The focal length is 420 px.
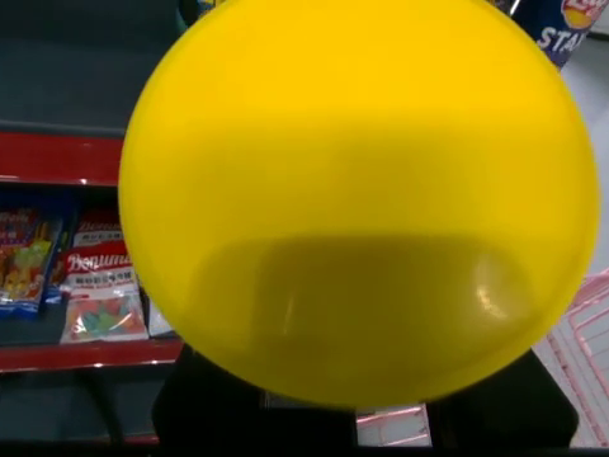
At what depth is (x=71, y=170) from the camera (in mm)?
346

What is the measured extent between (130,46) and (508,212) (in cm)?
48.7

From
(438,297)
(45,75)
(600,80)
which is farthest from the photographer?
(600,80)

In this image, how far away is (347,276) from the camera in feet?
0.21

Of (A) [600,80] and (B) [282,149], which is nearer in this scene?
(B) [282,149]

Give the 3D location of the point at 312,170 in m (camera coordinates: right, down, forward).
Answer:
(0.001, -0.009, 0.066)

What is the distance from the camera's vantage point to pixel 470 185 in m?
0.07

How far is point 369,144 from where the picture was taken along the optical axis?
2.62 inches

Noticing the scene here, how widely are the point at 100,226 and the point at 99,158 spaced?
472 mm

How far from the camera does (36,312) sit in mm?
655

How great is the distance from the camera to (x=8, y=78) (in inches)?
14.85

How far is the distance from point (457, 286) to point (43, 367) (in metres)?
0.76

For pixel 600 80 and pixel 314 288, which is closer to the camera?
pixel 314 288

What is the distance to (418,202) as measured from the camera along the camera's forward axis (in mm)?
65

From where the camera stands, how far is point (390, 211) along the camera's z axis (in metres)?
0.07

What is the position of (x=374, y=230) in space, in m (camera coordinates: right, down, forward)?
(0.011, 0.000, 0.065)

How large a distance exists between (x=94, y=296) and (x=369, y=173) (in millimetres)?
722

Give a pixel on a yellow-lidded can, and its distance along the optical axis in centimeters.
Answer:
[358,189], 6.6 centimeters
